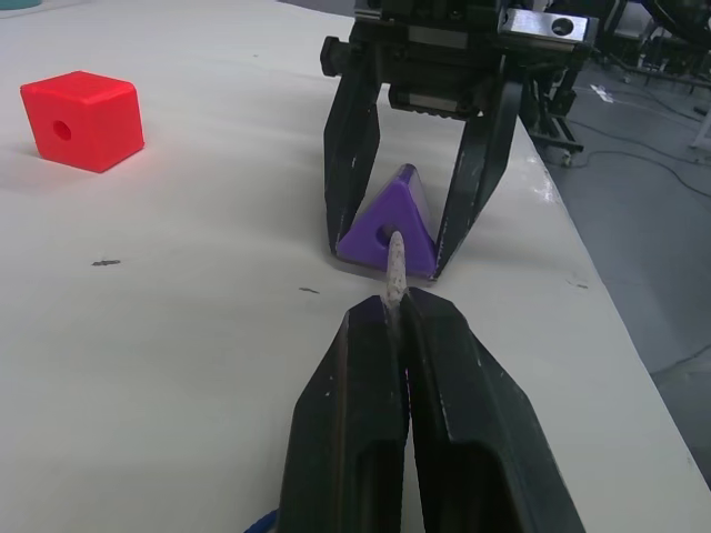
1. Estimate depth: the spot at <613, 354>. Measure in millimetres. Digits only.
132
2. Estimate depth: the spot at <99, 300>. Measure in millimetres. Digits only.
121
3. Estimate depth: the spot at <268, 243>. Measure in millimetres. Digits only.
151
